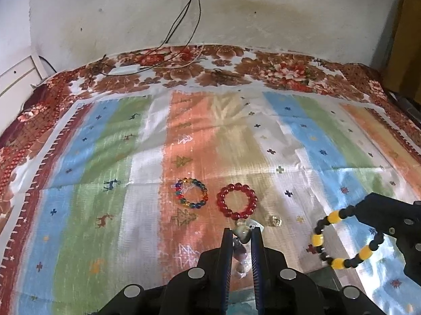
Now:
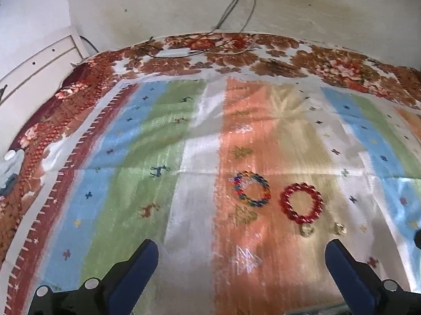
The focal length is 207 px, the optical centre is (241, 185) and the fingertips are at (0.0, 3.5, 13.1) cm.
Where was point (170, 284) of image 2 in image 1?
[125, 283]
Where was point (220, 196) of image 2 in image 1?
[164, 202]
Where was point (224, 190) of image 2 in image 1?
[167, 197]
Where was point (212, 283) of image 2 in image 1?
[160, 278]
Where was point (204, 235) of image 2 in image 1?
[151, 237]
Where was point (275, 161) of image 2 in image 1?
[212, 166]
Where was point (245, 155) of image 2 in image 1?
[185, 164]
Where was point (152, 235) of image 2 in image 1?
[108, 242]
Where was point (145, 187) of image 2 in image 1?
[100, 200]
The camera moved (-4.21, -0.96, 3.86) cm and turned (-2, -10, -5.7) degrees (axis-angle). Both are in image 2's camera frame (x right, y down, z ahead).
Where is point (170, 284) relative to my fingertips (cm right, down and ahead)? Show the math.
Match in image 1: (125, 283)
Lens distortion: too large to triangulate
Estimated depth ≈ 21.8 cm
Right of the camera ≈ -8.5 cm
Down from the camera ≈ 12.0 cm
Offset = (right, down, depth) - fingertips = (-8.5, 12.0, 21.8) - (0.0, 3.5, 13.1) = (-8.5, 8.5, 8.7) cm
If I closed now, would that point be between the fingertips? no
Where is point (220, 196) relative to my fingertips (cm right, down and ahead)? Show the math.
Match in image 1: (164, 202)
Lens distortion: too large to triangulate
Estimated depth ≈ 31.4 cm
Right of the camera = (x - centre x) · depth / focal length = (220 - 241) · 31.4 / 207 = -3.2 cm
Down from the camera = (y - centre y) · depth / focal length = (196 - 185) · 31.4 / 207 = 1.7 cm
Offset = (right, down, depth) - fingertips = (-3.2, 1.7, 31.4) - (0.0, 3.5, 13.1) = (-3.2, -1.8, 18.3) cm
If I closed now, would that point be between the fingertips? no
